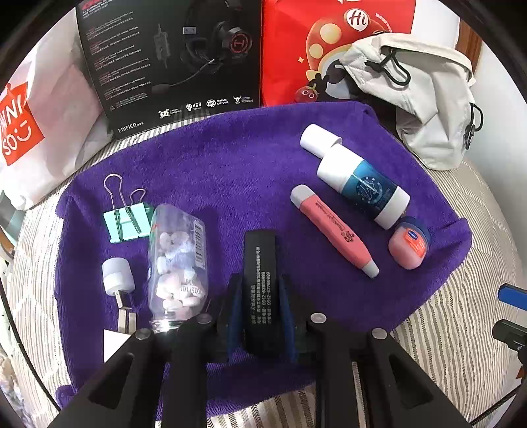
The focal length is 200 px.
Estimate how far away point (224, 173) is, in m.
0.173
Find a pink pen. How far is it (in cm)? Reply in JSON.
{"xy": [333, 230], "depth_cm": 13.5}
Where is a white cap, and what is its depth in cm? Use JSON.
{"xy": [318, 140], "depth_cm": 16.7}
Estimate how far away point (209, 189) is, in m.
0.164
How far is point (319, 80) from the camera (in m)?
0.196
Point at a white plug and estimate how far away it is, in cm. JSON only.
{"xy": [117, 276], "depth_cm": 10.5}
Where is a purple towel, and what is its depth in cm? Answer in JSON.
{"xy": [230, 164], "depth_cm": 17.8}
